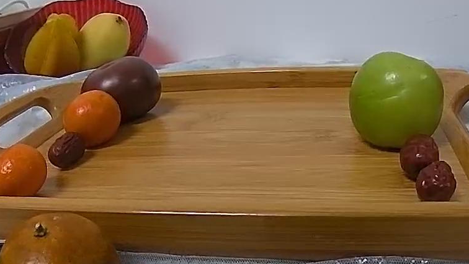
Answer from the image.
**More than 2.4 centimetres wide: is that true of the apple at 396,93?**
Yes.

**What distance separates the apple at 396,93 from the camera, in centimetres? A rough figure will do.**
26 centimetres.

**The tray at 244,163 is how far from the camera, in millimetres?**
271 millimetres.

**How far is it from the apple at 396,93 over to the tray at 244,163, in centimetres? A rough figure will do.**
10 centimetres.

